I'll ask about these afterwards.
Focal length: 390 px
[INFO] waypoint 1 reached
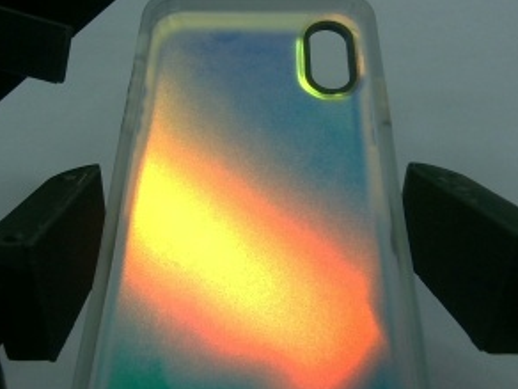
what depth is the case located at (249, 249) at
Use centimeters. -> Estimated at 8.3 centimetres.
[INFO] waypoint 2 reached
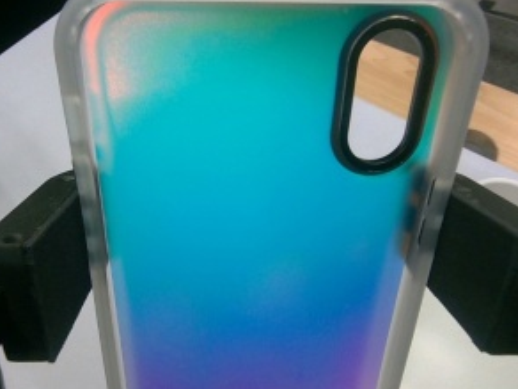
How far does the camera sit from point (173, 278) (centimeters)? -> Somewhere near 9.4 centimetres.
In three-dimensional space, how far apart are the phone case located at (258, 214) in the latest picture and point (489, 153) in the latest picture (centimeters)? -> It's about 34.5 centimetres.
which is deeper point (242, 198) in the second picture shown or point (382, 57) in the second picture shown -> Point (382, 57) in the second picture shown is farther.
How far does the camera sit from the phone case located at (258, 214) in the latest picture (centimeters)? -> I'd estimate 9.0 centimetres.
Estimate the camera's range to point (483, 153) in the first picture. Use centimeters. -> 16.9 centimetres or so.
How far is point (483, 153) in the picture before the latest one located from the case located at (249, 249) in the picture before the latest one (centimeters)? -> Estimated: 13.2 centimetres.
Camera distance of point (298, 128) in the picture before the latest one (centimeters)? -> 9.6 centimetres from the camera.
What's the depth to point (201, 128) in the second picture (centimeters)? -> It's about 8.2 centimetres away.
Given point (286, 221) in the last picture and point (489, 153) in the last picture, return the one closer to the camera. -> Looks like point (286, 221) in the last picture.
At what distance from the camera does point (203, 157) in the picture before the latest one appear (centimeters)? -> Around 9.1 centimetres.
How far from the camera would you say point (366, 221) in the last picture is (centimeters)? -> Roughly 9.2 centimetres.
